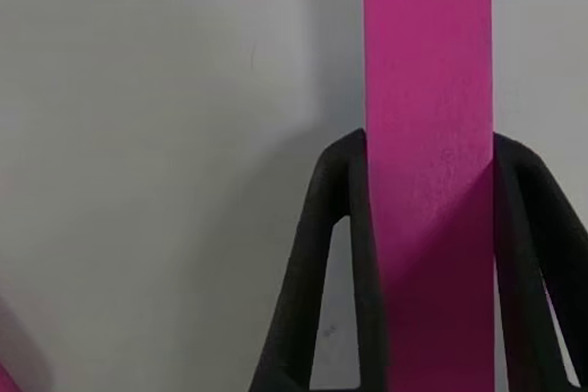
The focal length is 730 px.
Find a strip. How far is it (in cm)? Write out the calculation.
Position in the image: (429, 15)
Edges: (366, 156), (492, 154)
Apparent size = √((492 − 366)² + (156 − 154)²) = 126 px
True size ≈ 1.9 cm
Distance from the camera = focal length × true size ÷ apparent size = 730 × 1.9 ÷ 126 = 11.0 cm
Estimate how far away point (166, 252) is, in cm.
12.9
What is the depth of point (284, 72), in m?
0.140
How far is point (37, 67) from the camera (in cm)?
13.1
